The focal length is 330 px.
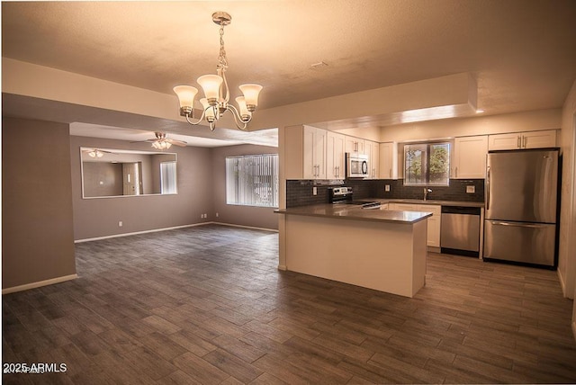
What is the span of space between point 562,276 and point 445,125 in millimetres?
2979

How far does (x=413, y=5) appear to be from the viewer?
2113 millimetres

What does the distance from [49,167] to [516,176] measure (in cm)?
678

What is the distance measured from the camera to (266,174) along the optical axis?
8594mm

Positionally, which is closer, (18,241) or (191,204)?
(18,241)

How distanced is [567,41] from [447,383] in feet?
9.26

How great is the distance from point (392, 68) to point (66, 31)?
2.78 metres

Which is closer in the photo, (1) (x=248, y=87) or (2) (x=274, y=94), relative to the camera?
(1) (x=248, y=87)

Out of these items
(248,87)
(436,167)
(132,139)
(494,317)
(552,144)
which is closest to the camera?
(248,87)

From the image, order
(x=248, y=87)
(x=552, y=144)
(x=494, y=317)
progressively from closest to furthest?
1. (x=248, y=87)
2. (x=494, y=317)
3. (x=552, y=144)

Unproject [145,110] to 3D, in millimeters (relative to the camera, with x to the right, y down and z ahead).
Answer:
(-1673, -966, 3828)

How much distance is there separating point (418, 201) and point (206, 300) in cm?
438

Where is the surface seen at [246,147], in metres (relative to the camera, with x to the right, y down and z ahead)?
(-1.15, -1.24, 8.94)

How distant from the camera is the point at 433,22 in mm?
2330

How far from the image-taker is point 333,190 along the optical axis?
5.89 meters

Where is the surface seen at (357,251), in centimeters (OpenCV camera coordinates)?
(90, 76, 420)

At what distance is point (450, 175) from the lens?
239 inches

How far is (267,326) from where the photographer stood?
314 cm

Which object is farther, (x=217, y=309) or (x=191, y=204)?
(x=191, y=204)

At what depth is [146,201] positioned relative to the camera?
839 cm

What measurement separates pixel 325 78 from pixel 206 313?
2799mm

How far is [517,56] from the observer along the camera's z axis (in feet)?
9.62

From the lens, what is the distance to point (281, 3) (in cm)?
209
